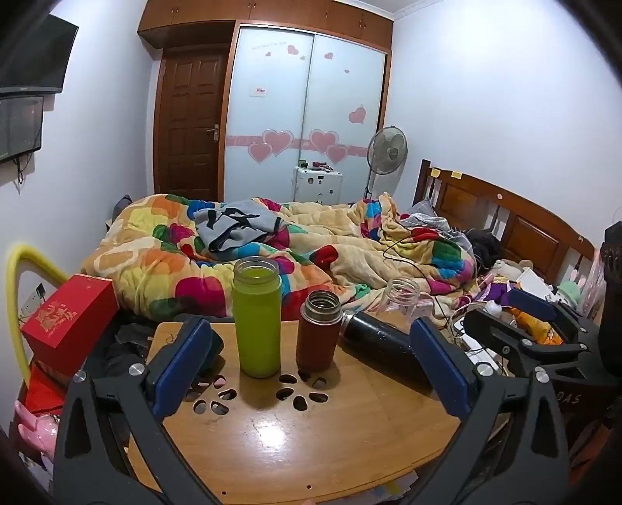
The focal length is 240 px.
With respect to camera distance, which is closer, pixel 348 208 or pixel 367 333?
pixel 367 333

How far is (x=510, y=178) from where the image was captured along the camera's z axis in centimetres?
95.4

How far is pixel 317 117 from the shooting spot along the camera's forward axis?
200.8 cm

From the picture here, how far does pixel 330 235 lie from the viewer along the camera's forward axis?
958 millimetres

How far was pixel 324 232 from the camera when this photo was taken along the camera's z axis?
3.370 ft

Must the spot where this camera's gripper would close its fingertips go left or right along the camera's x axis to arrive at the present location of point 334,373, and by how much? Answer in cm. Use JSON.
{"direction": "right", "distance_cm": 3.8}

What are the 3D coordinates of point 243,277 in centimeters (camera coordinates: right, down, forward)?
(-7.6, 2.9, 26.0)

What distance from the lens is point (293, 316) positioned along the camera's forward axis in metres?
0.632

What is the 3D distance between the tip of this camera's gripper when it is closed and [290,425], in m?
0.236

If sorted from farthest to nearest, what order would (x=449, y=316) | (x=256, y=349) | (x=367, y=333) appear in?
(x=449, y=316) → (x=367, y=333) → (x=256, y=349)

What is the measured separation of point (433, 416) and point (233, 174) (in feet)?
7.363

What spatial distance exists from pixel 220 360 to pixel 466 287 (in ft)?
3.077

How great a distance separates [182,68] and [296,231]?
8.527ft

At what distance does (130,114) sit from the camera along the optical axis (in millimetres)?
1526

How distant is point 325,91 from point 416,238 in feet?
5.904

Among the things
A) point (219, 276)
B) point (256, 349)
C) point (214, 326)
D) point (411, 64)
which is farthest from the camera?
point (411, 64)

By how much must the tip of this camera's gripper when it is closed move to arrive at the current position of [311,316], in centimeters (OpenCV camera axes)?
(0.0, 5.2, 18.1)

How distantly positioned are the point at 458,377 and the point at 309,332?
263 mm

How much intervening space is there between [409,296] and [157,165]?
2.920 m

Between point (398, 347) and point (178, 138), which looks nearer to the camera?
point (398, 347)

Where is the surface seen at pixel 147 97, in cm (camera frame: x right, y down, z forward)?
(-185.6, -175.2, 180.8)

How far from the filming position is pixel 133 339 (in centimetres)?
47.2

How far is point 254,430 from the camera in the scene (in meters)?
0.243

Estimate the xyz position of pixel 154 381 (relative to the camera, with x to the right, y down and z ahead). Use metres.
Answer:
(-0.057, 0.047, 0.064)

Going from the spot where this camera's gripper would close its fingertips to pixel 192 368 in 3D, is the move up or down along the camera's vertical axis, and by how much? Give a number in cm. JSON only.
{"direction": "down", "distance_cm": 1.8}

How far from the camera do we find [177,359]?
7.9 cm

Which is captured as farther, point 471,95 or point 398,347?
point 471,95
